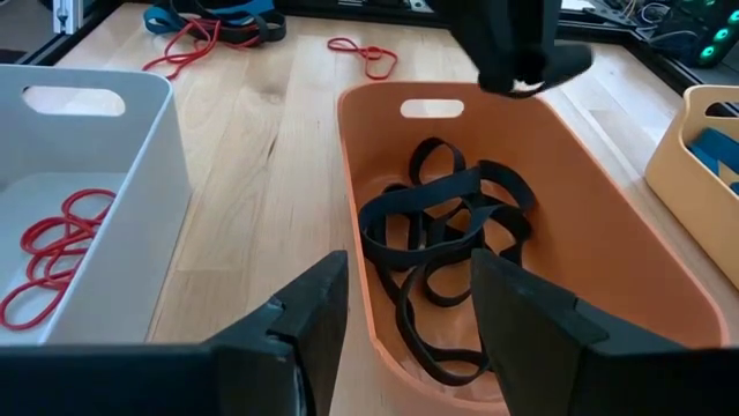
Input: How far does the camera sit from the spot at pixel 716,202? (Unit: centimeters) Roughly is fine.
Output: 26 cm.
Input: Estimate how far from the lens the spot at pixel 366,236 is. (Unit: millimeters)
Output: 232 mm.
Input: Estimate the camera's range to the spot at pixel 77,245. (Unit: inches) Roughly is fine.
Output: 9 in.
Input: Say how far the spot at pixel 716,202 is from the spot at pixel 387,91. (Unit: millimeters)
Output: 246 mm.
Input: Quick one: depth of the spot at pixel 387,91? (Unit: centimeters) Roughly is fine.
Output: 26 cm.
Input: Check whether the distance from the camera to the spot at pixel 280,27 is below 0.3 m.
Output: No.
